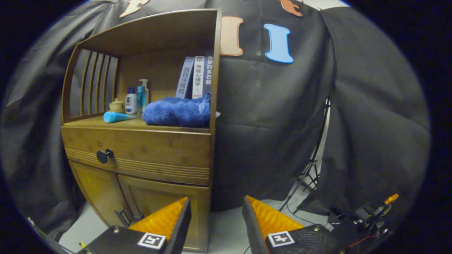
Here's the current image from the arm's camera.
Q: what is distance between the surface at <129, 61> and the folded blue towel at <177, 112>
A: Approximately 24.5 in.
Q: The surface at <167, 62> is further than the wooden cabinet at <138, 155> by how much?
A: Approximately 12.0 in.
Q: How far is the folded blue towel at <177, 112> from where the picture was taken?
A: Approximately 12.0 in.
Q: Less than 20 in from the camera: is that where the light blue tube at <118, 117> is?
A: Yep.
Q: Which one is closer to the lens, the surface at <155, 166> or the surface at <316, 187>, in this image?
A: The surface at <155, 166>.
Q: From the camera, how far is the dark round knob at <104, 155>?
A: Approximately 10.8 in.
